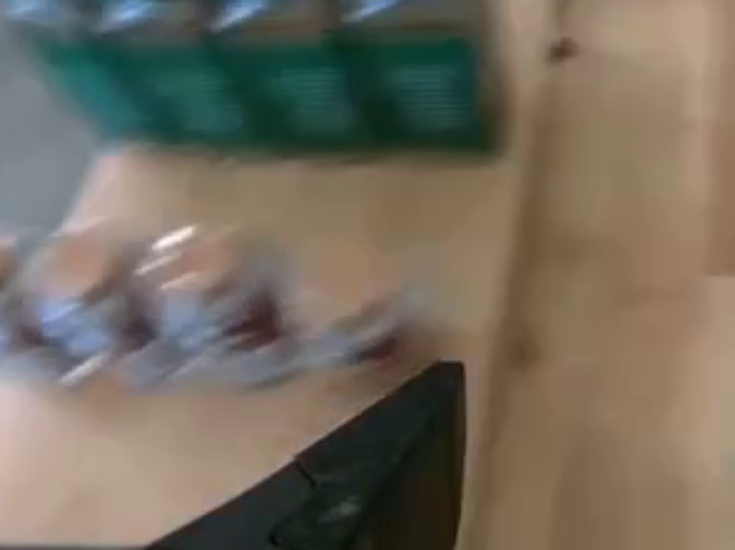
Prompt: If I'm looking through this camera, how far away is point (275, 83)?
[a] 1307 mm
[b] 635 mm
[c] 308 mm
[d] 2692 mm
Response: c

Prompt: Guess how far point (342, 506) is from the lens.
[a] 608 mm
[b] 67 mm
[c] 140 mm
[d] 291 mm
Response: b

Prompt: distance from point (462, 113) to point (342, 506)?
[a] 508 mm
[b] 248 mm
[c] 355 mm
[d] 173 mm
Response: b

